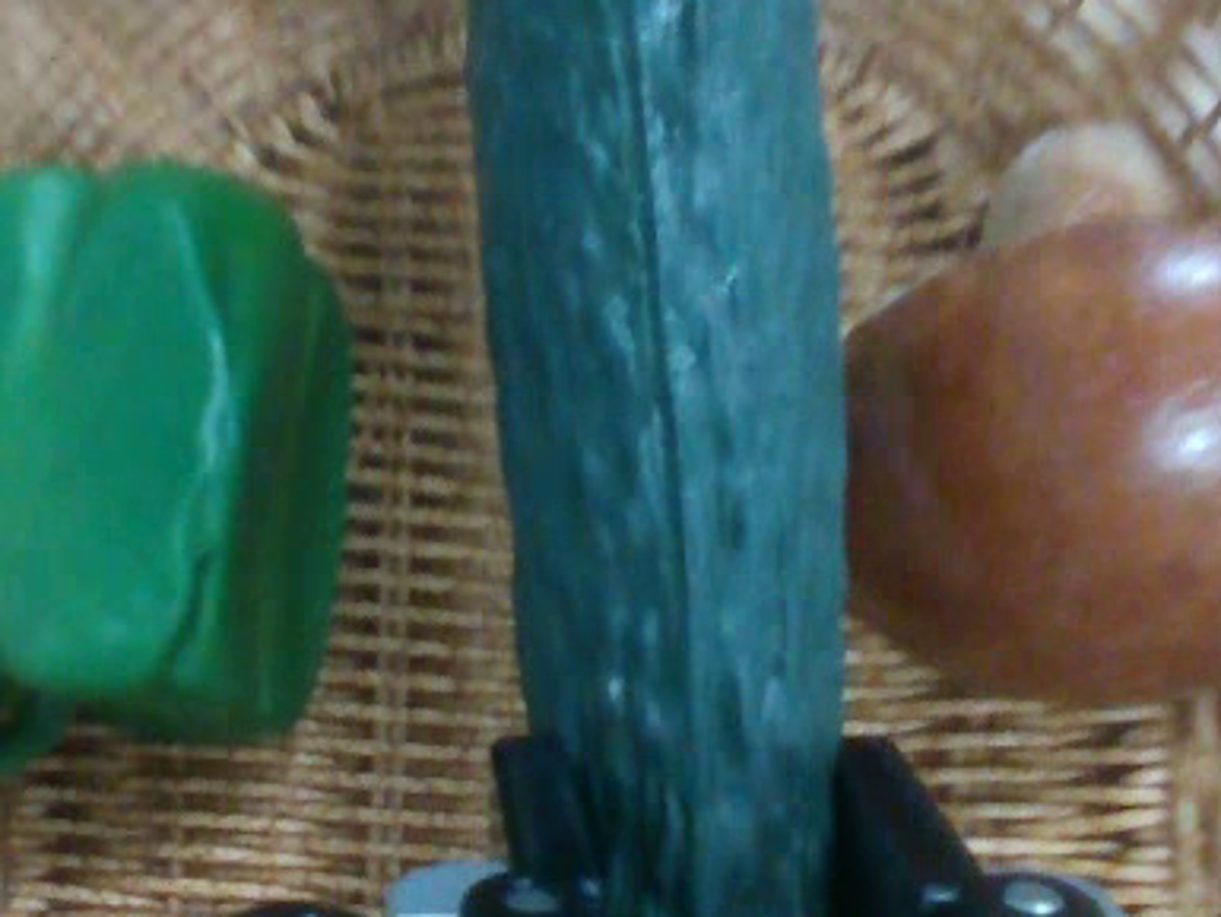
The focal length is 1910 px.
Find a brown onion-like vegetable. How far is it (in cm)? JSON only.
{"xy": [1111, 483], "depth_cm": 22.6}
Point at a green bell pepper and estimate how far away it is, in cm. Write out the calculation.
Position in the image: (80, 452)
Opposite edges: (56, 742), (101, 173)
Apparent span = √((101 - 56)² + (742 - 173)²) = 571 px
True span ≈ 8.4 cm
Depth = focal length × true span / apparent span = 1910 × 8.4 / 571 = 28.1 cm
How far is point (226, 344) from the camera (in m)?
0.262
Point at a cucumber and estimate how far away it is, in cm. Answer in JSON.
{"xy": [651, 309], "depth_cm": 16.5}
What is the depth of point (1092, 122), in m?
0.286
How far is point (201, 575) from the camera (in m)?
0.259
